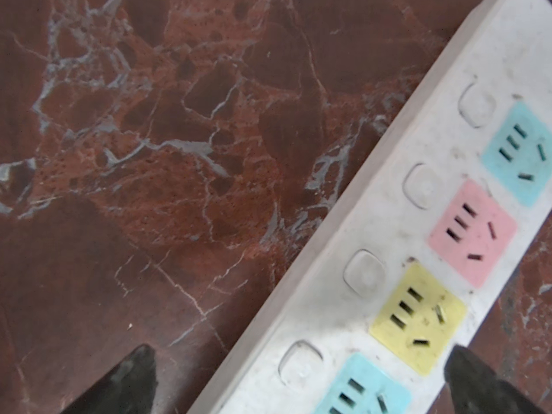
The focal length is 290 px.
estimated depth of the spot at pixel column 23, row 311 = 13 cm.
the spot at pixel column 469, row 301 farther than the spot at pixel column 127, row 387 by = 4 cm.
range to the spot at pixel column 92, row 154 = 13 cm.
